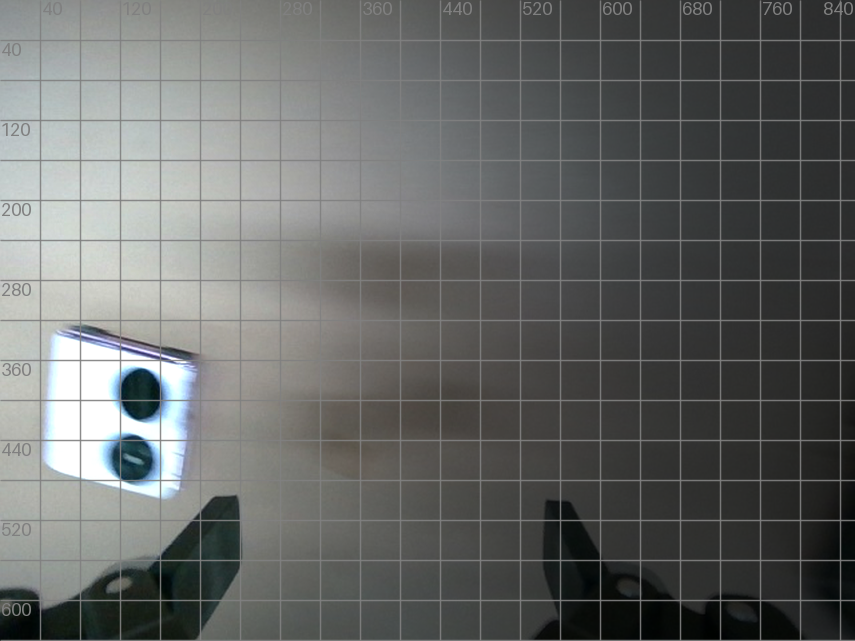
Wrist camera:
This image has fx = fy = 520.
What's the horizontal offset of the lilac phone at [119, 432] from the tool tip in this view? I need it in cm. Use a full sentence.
The lateral shift required before the jaws line up with the lilac phone at [119, 432] is 16.6cm left.
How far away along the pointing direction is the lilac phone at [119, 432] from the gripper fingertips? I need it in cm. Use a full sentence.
Projected onto the approach axis, the distance from the fingertips to the lilac phone at [119, 432] comes to 13.0cm.
